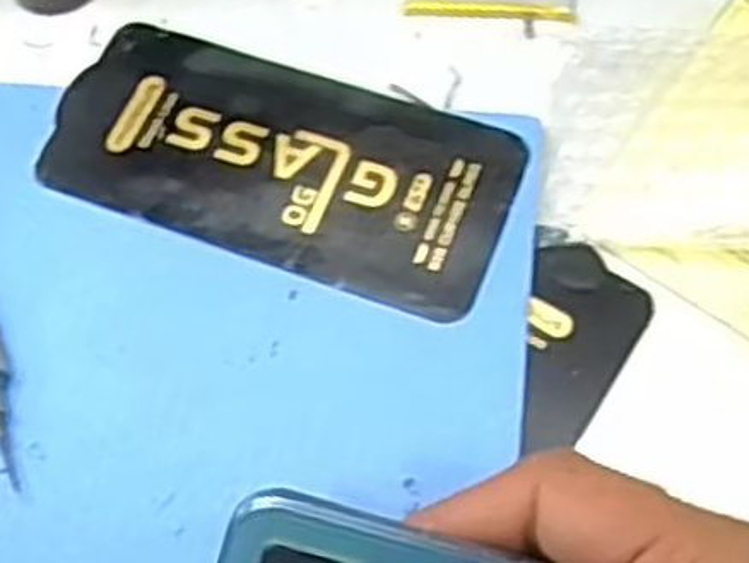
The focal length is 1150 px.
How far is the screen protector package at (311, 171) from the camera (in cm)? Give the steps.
Opposite edges: (66, 90), (501, 237)
Actual size ~ 15.9 cm
Size in pixels = sqrt((501 - 66)**2 + (237 - 90)**2) = 459 px
Distance from the camera = focal length * actual size / size in pixels = 1150 * 15.9 / 459 = 39.8 cm
